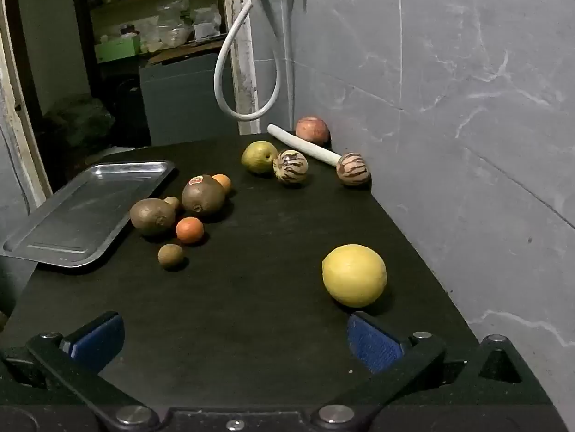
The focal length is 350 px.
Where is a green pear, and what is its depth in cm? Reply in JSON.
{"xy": [259, 157], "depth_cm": 52.6}
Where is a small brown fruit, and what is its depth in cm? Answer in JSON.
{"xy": [170, 256], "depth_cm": 37.4}
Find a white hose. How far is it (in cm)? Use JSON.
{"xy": [220, 73], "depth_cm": 77.3}
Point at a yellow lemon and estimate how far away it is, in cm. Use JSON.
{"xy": [354, 276], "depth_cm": 27.8}
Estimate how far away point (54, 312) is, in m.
0.339
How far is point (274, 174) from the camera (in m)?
0.556
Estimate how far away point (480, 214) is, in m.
0.243
